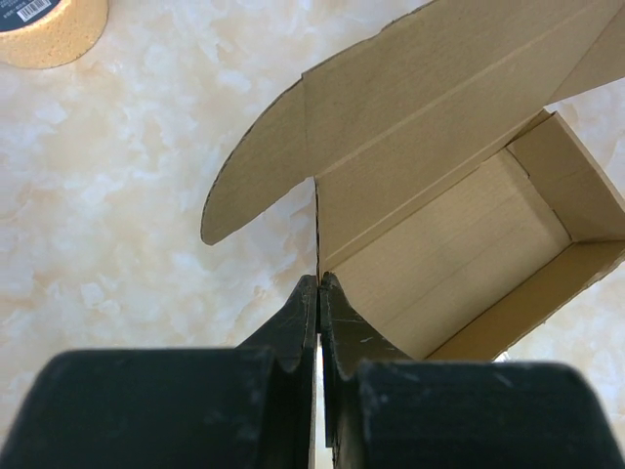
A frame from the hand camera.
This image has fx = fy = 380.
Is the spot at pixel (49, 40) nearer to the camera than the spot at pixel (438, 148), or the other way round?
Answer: The spot at pixel (438, 148) is closer.
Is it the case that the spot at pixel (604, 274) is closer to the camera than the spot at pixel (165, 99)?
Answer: Yes
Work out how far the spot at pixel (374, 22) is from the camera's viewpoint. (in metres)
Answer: About 0.290 m.
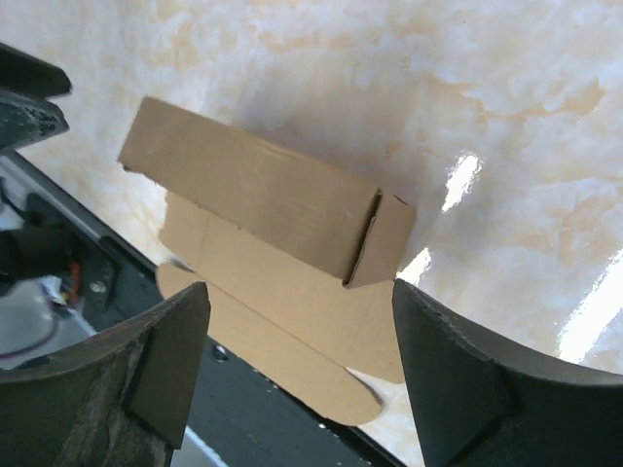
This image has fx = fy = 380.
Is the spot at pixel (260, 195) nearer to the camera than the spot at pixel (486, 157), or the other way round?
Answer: The spot at pixel (260, 195) is closer.
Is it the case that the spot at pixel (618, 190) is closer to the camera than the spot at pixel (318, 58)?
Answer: Yes
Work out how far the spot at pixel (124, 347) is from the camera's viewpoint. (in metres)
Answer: About 0.082 m.
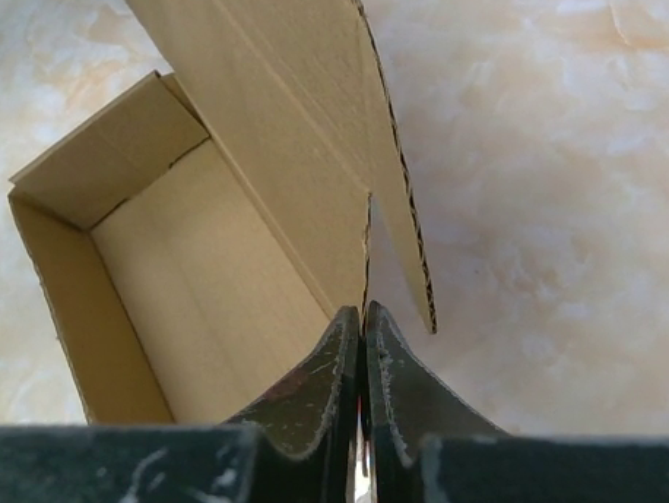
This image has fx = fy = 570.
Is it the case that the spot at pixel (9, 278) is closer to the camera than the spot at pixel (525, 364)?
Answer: No
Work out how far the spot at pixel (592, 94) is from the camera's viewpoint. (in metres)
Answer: About 0.264 m.
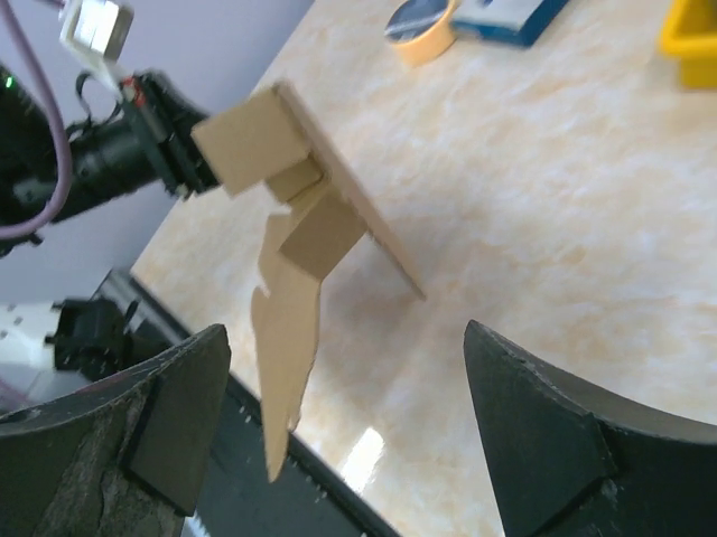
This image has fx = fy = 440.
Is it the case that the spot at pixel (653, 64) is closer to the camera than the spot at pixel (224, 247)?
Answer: Yes
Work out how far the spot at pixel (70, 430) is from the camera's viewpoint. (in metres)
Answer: About 0.065 m.
